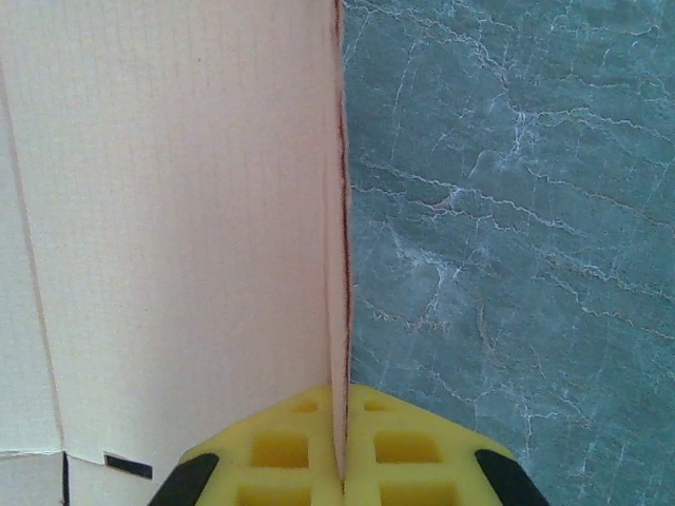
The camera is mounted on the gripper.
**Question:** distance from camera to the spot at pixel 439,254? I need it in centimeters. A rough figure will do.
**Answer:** 17 cm

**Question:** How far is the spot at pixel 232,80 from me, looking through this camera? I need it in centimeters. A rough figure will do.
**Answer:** 11 cm

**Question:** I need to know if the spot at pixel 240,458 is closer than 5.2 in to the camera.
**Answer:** Yes

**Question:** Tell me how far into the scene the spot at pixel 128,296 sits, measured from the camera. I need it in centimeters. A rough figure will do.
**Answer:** 13 cm

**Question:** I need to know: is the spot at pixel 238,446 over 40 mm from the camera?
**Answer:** Yes

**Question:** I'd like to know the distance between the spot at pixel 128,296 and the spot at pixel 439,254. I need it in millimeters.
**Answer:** 113 mm

